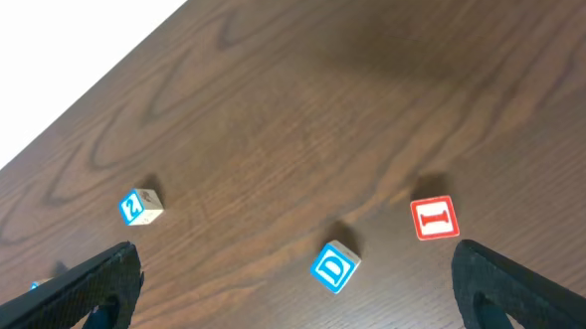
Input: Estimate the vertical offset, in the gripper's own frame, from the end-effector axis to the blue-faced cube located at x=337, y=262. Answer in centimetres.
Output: down: 12.5cm
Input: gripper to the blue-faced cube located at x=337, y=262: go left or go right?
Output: right
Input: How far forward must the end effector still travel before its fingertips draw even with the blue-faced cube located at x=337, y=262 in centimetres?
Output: 13.1cm
